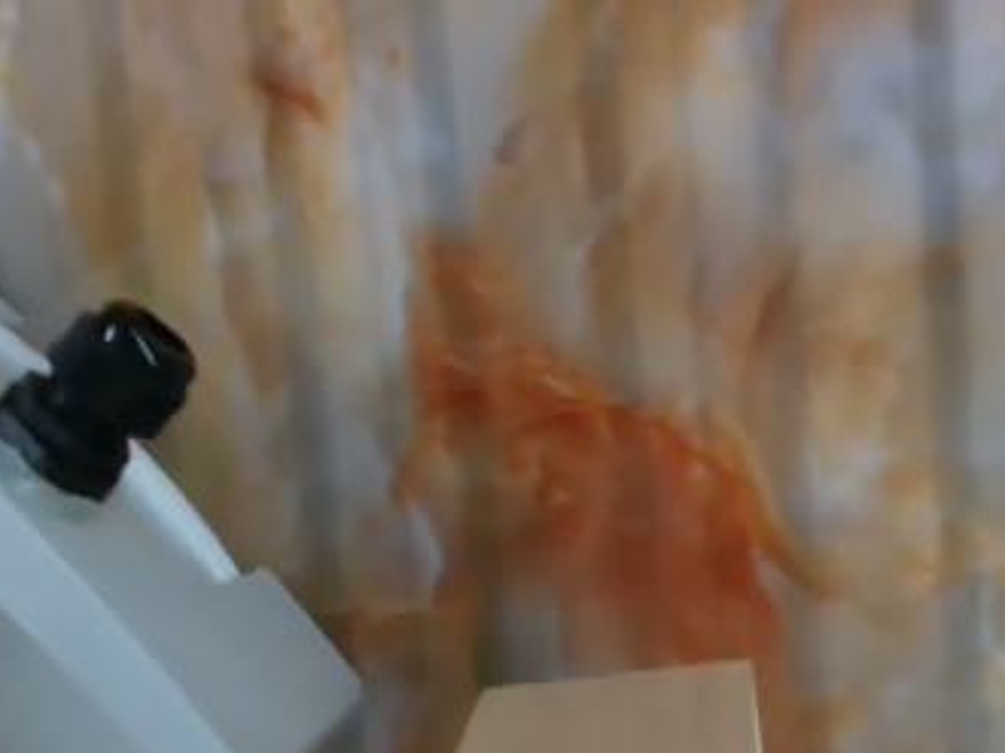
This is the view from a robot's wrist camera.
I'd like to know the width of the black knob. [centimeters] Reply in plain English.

2.4 cm wide.

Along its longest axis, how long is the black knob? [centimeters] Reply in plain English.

I'd guess 3.8 cm.

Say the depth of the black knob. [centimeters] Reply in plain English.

I'd estimate 27.0 cm.

